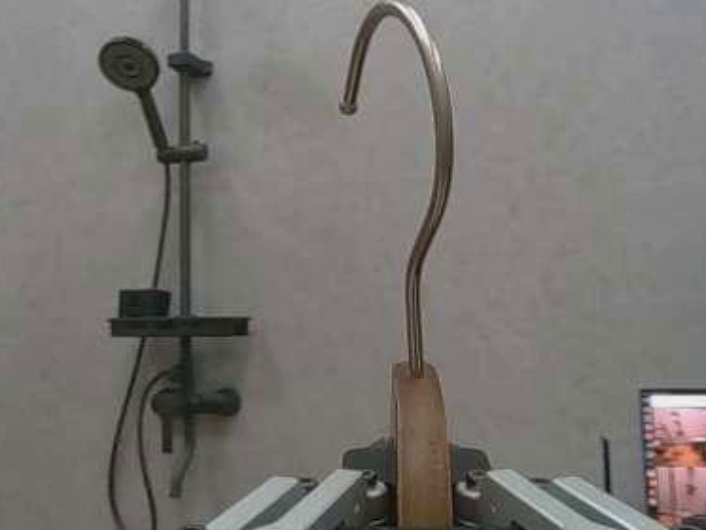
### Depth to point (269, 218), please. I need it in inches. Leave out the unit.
62.8

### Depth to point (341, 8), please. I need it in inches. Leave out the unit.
61.9

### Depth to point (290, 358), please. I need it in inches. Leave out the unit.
61.7

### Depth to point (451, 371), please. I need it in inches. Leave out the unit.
57.8

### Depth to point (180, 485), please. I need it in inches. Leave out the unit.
60.2

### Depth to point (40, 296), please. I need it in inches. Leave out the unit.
68.8

